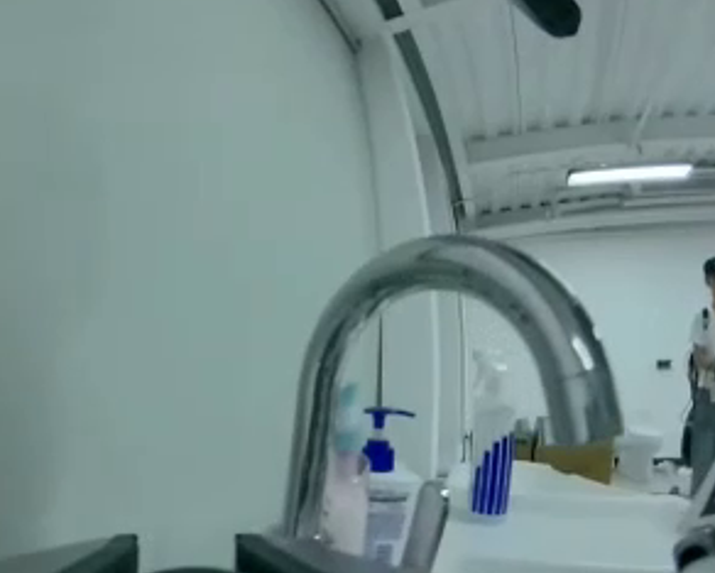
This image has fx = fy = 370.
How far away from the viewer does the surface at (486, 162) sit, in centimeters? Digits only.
333.7
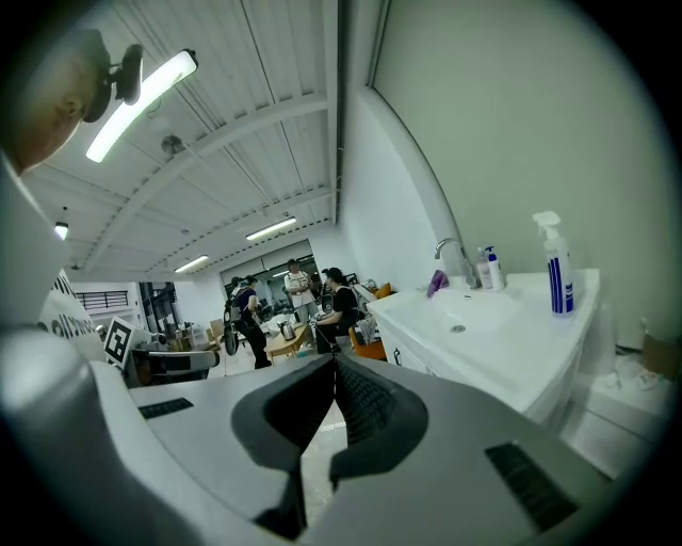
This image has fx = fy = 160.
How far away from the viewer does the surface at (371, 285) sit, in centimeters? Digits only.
279.6
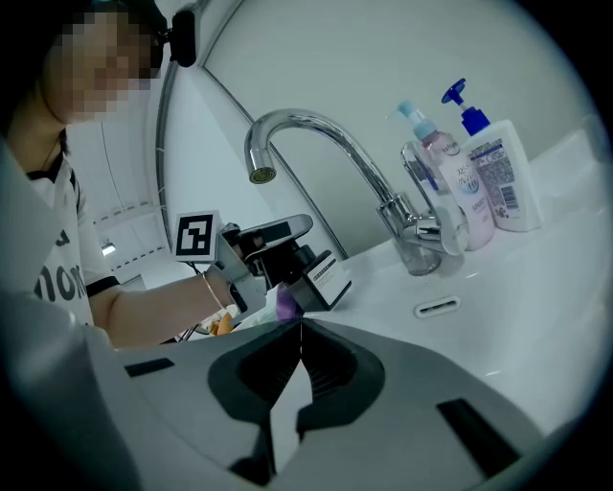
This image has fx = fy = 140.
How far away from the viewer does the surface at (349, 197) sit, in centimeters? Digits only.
42.4
